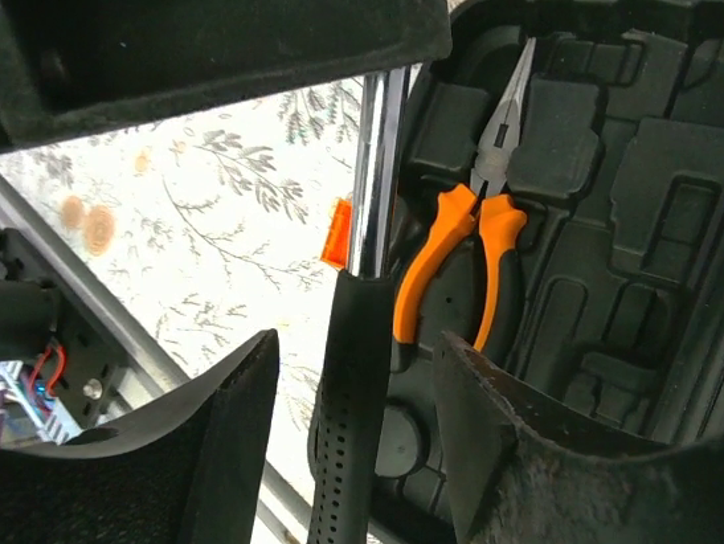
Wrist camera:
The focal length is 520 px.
depth to pixel [159, 362] ... 0.36 m
depth at pixel [220, 412] ... 0.09 m
Euclidean pixel [639, 344]–pixel [159, 362] ... 0.30 m
pixel [723, 110]/pixel [258, 238] closer to camera ... pixel [723, 110]
pixel [639, 344] depth value ... 0.21 m
viewer distance to pixel [265, 397] ... 0.12 m
camera range to pixel [475, 109] ... 0.23 m
pixel [220, 412] to pixel [265, 397] straight line ... 0.04 m
